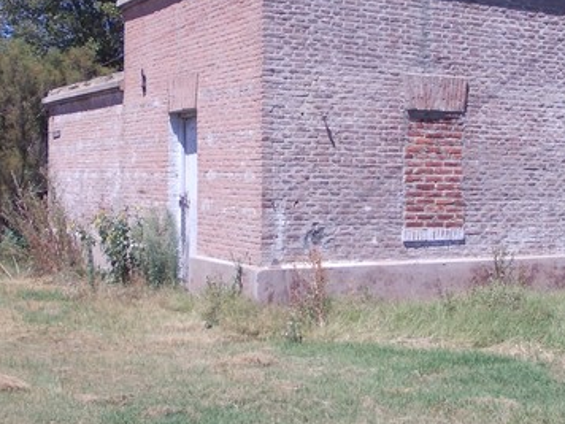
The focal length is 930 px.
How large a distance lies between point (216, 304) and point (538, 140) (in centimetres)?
552

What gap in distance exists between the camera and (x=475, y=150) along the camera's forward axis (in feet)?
42.1

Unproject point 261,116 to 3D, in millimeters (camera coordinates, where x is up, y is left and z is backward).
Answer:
(1170, 262, -11349)

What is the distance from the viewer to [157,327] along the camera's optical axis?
10603mm

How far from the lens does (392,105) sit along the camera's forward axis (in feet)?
39.9

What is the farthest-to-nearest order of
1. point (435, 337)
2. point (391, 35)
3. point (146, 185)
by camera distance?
1. point (146, 185)
2. point (391, 35)
3. point (435, 337)

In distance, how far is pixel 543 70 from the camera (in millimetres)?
13504

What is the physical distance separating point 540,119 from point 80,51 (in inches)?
456

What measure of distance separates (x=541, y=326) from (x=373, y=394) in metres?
3.36

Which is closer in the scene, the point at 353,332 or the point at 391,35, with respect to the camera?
the point at 353,332

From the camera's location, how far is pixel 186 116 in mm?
13738

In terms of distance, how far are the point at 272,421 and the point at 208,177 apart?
21.4 feet

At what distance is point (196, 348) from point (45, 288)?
209 inches

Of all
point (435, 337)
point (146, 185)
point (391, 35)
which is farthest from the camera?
point (146, 185)

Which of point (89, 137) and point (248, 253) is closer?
point (248, 253)

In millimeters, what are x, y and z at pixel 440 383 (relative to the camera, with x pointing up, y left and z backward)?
(-1401, -1297, -7696)

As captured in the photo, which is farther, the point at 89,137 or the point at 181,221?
the point at 89,137

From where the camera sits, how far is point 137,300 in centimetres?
1231

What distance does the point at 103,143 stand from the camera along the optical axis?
16400 millimetres

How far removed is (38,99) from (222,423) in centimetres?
1468

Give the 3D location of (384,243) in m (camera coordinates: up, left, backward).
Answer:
(-0.41, -1.33, -12.08)

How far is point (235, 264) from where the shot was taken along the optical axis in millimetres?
11730

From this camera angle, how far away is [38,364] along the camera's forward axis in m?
8.52
